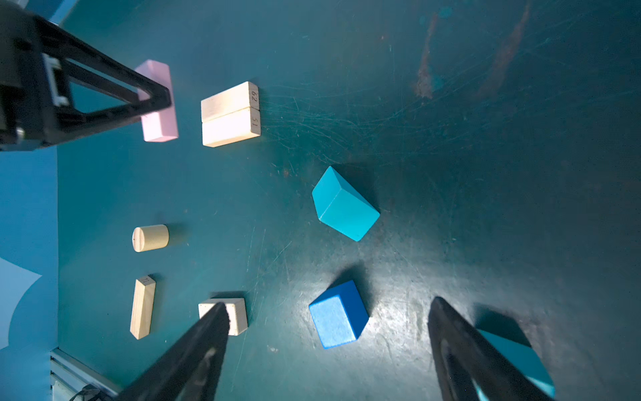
Prompt: If the column index for the blue cube at (339,313) were accidentally copied from the pink bar, would it be too small or too large, with columns numbered left to right?
Response: too small

Prompt: Which side of the pink bar is its near side to the gripper, right or left, as the camera sees it?
Response: right

Prompt: If a detector's box slid from the tan cylinder at (150,237) onto the blue cube at (339,313) by mistake, did it slide right or left?
Response: right

Prompt: If the camera focused exactly on the tan cylinder at (150,237), would the pink bar be blurred because it lies in front of the focus or behind the focus?
Response: in front of the focus

Prompt: If someone denied that the pink bar is nearer the camera than the tan cylinder at (150,237), would they be wrong or right?
Response: wrong

Prompt: Pulling the tan cylinder at (150,237) toward the side edge of the photo it's farthest from: left or right?
Response: right

